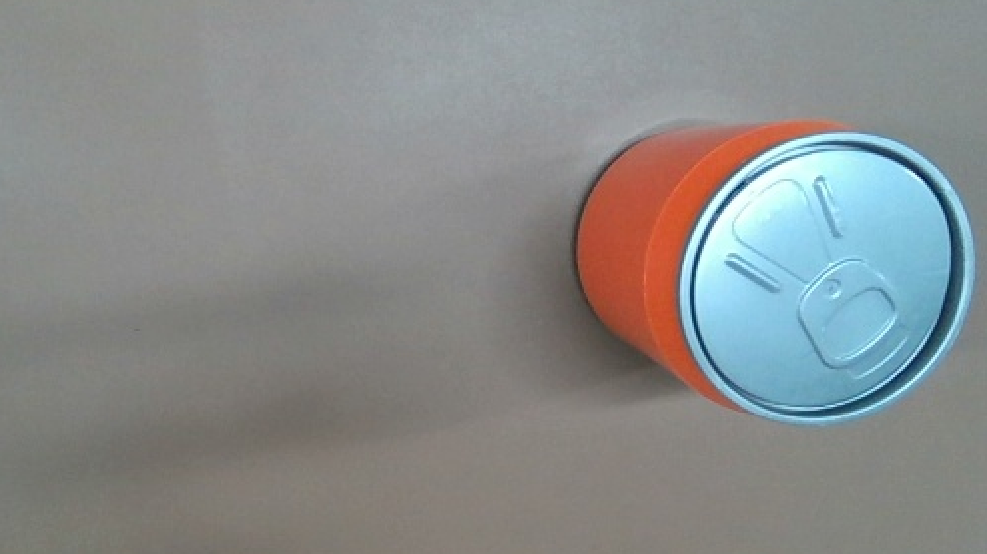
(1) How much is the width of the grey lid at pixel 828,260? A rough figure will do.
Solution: 16 centimeters
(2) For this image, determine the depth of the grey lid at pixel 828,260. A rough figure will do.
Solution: 42 centimeters
